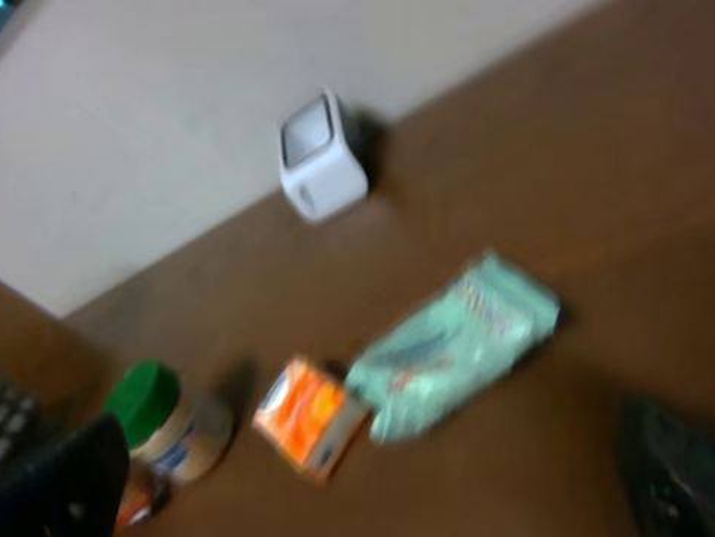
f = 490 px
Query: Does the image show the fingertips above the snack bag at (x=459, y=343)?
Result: No.
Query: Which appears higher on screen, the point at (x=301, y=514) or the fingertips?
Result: The fingertips.
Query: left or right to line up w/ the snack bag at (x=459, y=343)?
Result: Right.
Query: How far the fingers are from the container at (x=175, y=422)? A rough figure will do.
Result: 30 cm.
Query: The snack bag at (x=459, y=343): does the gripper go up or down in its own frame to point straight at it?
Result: Down.
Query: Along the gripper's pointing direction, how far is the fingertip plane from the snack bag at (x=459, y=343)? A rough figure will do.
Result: 16 cm.
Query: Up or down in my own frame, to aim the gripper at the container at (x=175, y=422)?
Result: Down.
